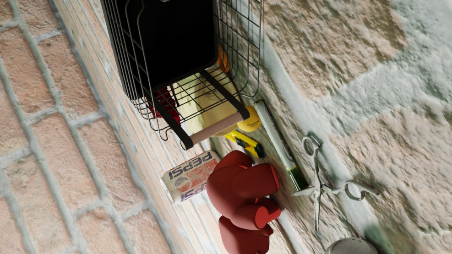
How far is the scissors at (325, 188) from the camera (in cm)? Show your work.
Opposite edges: (307, 134), (317, 233)
Physical span across the line of sight: about 12.6 cm
Apparent span = sqrt((317 - 307)^2 + (233 - 134)^2) = 100 px
Focal length: about 420 px
Distance = focal length * physical span / apparent span = 420 * 12.6 / 100 = 52.9 cm
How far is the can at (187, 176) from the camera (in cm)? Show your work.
Opposite edges: (165, 189), (220, 160)
Physical span across the line of sight: about 13.9 cm
Apparent span = sqrt((220 - 165)^2 + (189 - 160)^2) = 62 px
Distance = focal length * physical span / apparent span = 420 * 13.9 / 62 = 94.2 cm
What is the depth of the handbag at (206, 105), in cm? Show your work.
Opposite edges: (195, 73), (222, 136)
Physical span across the line of sight: about 11.8 cm
Apparent span = sqrt((222 - 195)^2 + (136 - 73)^2) = 69 px
Distance = focal length * physical span / apparent span = 420 * 11.8 / 69 = 71.8 cm
